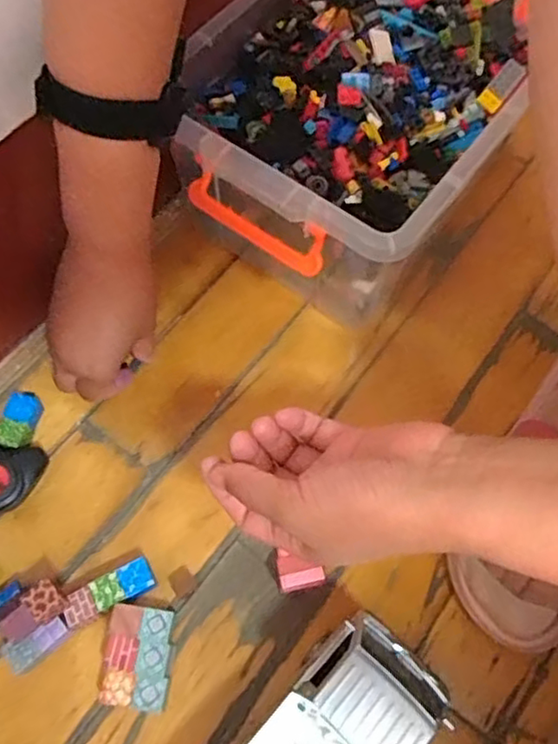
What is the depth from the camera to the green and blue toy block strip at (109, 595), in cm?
44.8
